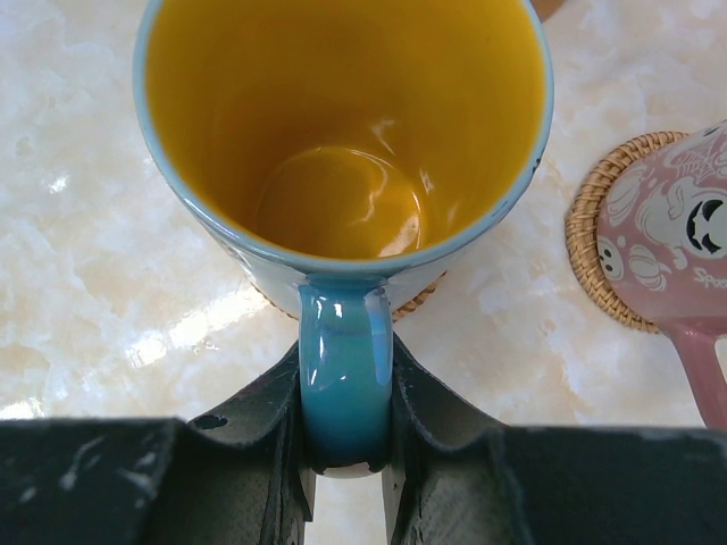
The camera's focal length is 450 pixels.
Say which is nearer to the lens: the spot at <97, 35> or the spot at <539, 130>. The spot at <539, 130>.
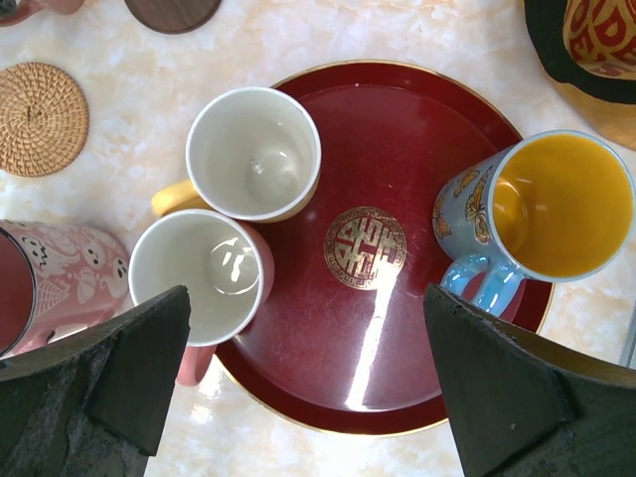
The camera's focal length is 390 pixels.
Say which is nearer to the lens: the spot at <450, 103> or the spot at <540, 270>. The spot at <540, 270>.
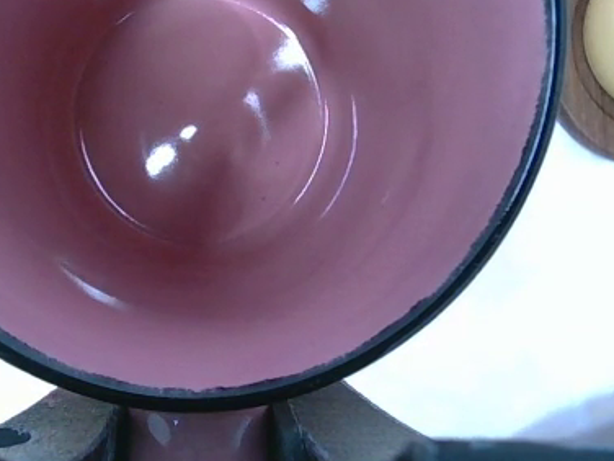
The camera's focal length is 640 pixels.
Say which is nearer to the lens: the spot at <575, 143> or the spot at <146, 40>. The spot at <146, 40>.
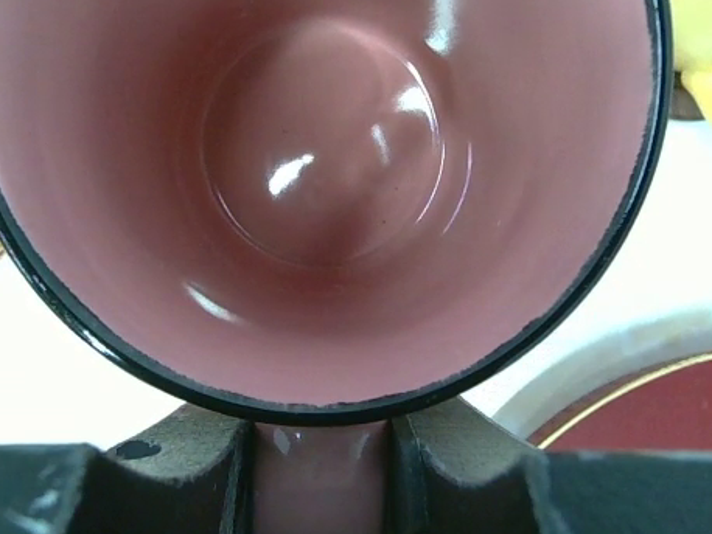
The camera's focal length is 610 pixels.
Say which is nearer to the lens: the spot at <251, 169> or the spot at <484, 365>. The spot at <484, 365>.
